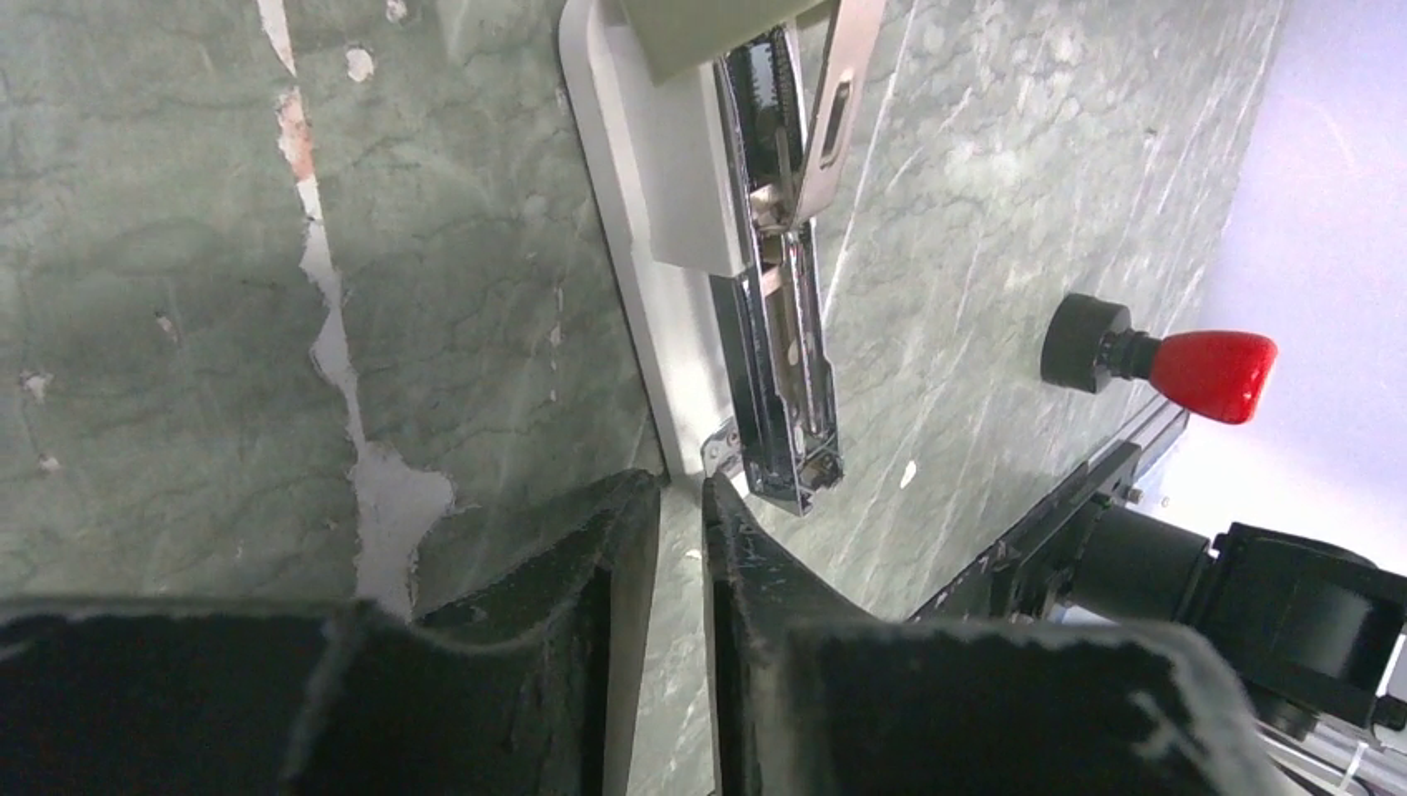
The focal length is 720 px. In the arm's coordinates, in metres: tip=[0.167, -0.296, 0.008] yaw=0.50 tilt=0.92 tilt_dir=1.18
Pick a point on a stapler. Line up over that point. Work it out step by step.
Stapler: at (715, 161)
Where the gripper would land: (652, 477)
Error right in the image ≈ -0.013 m, after correcting for the viewing angle (in raw pixels, the point is right of the landing spot)
Error up in the image ≈ 0.065 m
Image right, in the arm's axes = (cos(yaw), sin(yaw)) = (cos(0.50), sin(0.50)) = (0.878, 0.479)
Image up, in the arm's axes = (-sin(yaw), cos(yaw)) = (-0.479, 0.878)
Move = error right · image right + error up · image up = -0.013 · (0.878, 0.479) + 0.065 · (-0.479, 0.878) = (-0.043, 0.051) m
Goal = tip + move = (0.167, -0.296) + (-0.043, 0.051) = (0.124, -0.245) m
Length of the move = √((-0.043)² + 0.051²) = 0.067 m
Lined up already (within 0.02 m)? 0.067 ≥ 0.02, so no
